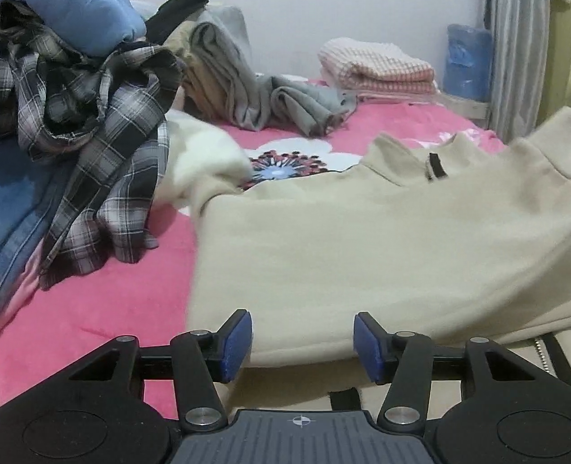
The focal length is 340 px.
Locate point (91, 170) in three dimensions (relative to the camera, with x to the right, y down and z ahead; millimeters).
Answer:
(-178, -57, 269)

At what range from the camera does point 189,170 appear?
35.0 centimetres

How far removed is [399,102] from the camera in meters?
0.686

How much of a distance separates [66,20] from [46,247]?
225mm

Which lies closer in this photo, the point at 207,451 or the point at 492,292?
the point at 207,451

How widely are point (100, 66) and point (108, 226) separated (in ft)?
0.545

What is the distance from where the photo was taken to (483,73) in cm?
139.8

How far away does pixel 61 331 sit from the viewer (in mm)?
214

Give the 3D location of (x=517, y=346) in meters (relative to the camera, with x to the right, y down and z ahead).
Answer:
(0.162, 0.080, 0.186)

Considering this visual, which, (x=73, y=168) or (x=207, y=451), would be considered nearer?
(x=207, y=451)

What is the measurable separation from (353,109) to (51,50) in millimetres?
542

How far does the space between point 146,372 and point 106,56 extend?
1.061ft

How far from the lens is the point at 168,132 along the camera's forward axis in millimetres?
316

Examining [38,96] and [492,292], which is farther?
[38,96]

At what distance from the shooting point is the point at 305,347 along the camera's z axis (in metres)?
0.150

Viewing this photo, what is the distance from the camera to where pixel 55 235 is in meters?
0.251

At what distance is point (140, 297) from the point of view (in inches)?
9.67
